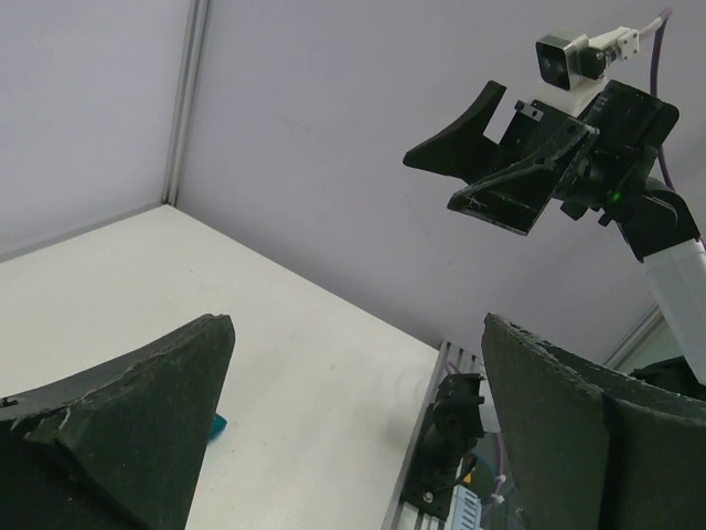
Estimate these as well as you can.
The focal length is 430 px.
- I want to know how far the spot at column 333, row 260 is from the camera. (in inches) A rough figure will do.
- Maybe 38 in.
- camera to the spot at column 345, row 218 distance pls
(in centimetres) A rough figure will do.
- Its depth is about 92 cm.
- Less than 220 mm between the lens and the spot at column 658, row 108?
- No.
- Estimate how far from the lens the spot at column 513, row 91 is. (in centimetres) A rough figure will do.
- About 72 cm.
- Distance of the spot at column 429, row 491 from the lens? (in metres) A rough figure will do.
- About 0.61 m.
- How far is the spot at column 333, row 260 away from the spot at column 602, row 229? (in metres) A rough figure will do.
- Around 0.53 m, point to point.
